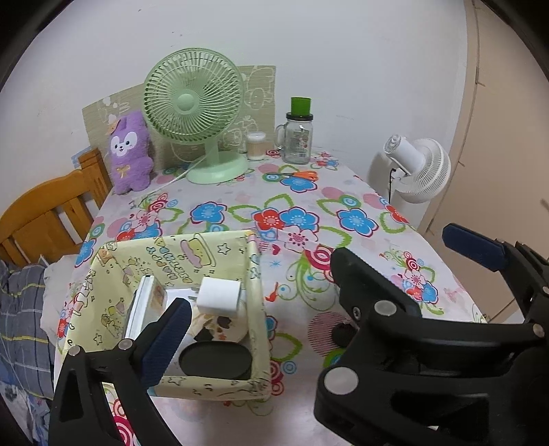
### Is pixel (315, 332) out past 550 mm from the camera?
No.

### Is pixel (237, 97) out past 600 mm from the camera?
No.

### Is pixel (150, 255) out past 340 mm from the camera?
No.

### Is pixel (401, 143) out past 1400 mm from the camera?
No.

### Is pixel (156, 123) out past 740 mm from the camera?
No.

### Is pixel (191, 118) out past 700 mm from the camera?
No.

